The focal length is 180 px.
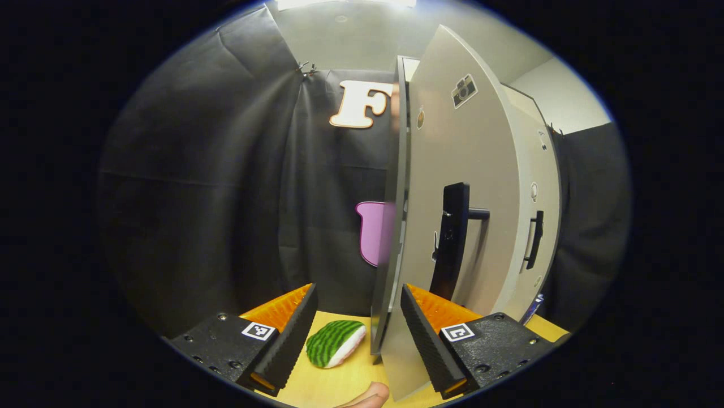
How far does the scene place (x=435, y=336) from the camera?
6.2 centimetres

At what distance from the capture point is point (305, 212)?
67.8 cm

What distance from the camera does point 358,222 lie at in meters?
0.682

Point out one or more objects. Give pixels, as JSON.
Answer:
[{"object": "black bar handle", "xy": [451, 240]}, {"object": "green striped toy", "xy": [334, 343]}]

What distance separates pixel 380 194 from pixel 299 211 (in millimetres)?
317

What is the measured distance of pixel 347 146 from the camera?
0.667 metres

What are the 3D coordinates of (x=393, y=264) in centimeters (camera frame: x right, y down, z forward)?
(6.1, 12.1, 32.0)

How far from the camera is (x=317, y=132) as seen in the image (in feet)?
2.195

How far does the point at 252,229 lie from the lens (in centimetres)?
47.4

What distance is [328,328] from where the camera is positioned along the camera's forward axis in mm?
453

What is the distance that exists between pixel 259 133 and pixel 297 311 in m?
0.584

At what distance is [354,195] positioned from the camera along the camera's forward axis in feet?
2.223

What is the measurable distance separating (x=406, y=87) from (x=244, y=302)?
2.648ft

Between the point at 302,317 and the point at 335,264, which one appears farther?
the point at 335,264

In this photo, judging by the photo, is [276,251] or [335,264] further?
[335,264]

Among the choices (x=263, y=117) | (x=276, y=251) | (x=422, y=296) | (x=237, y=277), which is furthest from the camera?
(x=276, y=251)

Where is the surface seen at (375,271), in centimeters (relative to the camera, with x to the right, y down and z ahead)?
(5.8, 29.5, 68.6)

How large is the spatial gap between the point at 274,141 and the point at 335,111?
305 mm
